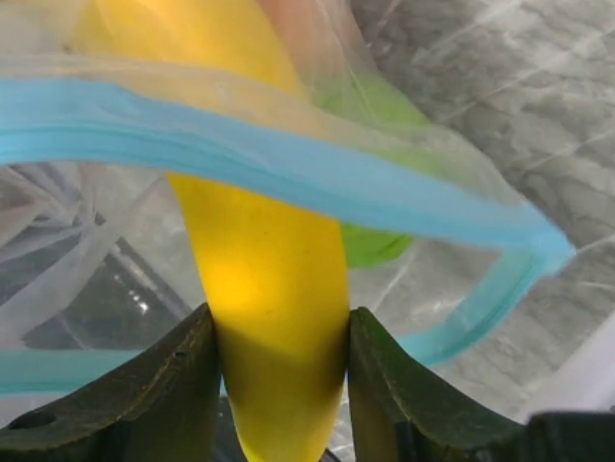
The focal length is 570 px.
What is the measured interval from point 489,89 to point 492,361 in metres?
0.125

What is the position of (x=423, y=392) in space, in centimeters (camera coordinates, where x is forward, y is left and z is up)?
(8.6, -1.8, -2.5)

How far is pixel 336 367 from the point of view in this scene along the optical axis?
135 millimetres

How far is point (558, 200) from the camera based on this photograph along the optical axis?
0.779 feet

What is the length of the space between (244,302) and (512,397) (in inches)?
7.69

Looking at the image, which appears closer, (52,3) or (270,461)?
(52,3)

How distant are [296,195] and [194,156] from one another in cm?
1.9

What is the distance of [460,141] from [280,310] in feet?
0.518

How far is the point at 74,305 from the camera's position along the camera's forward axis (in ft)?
1.308

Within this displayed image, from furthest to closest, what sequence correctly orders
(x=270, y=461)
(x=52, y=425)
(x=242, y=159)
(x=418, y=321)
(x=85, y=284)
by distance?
(x=85, y=284) → (x=418, y=321) → (x=270, y=461) → (x=242, y=159) → (x=52, y=425)

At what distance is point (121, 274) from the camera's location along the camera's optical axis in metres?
0.371

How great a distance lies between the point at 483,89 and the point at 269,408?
0.558 ft

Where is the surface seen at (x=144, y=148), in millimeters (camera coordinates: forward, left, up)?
(86, 25, 12)

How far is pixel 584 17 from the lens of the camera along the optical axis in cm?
21.7

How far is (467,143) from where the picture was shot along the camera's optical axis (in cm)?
24.9

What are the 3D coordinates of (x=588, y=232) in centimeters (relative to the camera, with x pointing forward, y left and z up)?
(23.4, -11.7, -0.1)

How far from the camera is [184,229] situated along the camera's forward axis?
33.7 cm

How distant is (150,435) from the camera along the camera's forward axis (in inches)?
3.03

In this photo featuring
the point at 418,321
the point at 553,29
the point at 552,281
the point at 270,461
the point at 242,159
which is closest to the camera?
the point at 242,159

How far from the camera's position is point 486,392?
0.273 m

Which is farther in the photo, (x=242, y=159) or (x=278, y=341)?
(x=278, y=341)

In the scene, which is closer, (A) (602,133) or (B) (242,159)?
(B) (242,159)

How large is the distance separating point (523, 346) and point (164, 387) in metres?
0.212
